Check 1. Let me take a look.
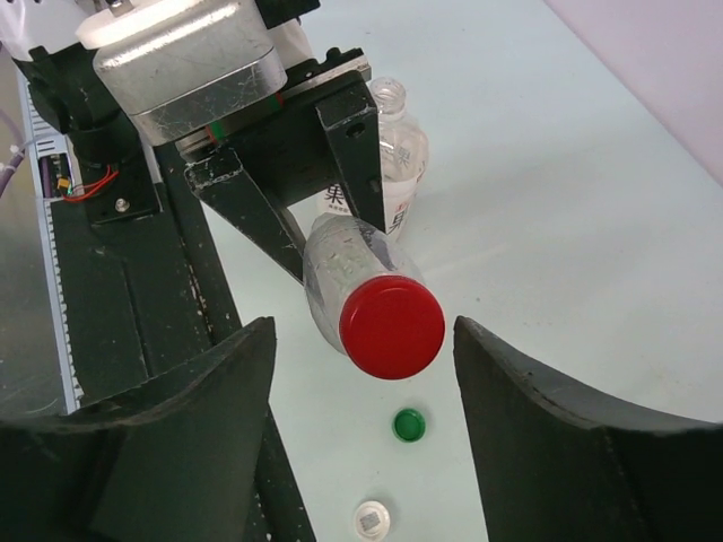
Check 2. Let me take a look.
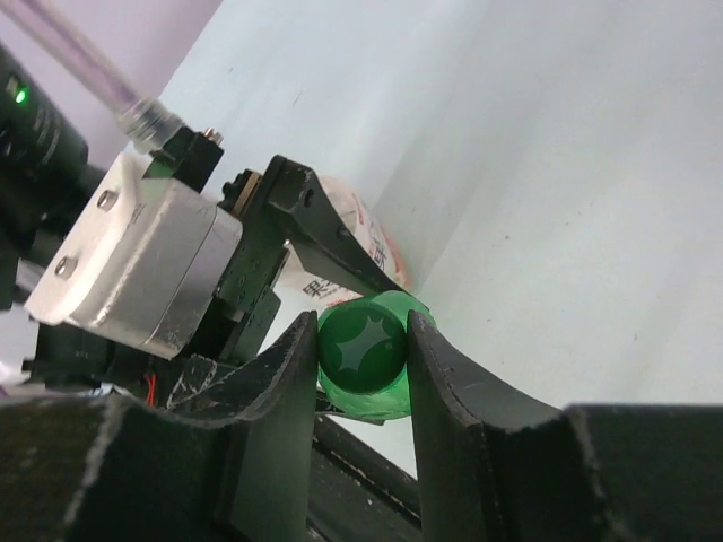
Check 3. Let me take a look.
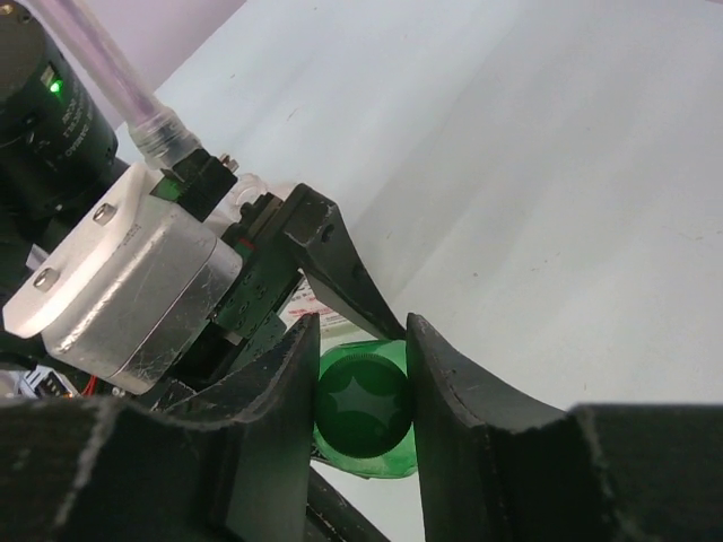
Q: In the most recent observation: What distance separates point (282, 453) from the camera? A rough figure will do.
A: about 9 cm
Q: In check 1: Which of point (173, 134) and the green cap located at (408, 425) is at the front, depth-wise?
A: point (173, 134)
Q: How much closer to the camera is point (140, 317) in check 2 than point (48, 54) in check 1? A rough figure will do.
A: 26 cm
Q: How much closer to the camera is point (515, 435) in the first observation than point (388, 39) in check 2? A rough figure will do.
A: 49 cm
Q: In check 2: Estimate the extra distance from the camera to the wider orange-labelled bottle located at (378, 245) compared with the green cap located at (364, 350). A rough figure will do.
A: about 21 cm
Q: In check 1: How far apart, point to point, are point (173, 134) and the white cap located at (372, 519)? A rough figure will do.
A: about 36 cm
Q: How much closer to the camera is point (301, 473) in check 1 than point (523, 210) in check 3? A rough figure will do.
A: 9 cm
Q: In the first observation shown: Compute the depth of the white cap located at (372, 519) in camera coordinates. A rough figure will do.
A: about 37 cm
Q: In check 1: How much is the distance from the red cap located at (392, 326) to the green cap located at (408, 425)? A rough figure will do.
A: about 31 cm
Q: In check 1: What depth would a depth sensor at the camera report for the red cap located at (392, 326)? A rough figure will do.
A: about 13 cm
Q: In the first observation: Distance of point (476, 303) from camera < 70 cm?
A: yes
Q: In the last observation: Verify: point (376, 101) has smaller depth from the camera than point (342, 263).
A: no
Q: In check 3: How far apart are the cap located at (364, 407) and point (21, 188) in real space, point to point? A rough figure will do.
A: about 14 cm
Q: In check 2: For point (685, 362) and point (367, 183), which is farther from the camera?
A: point (367, 183)
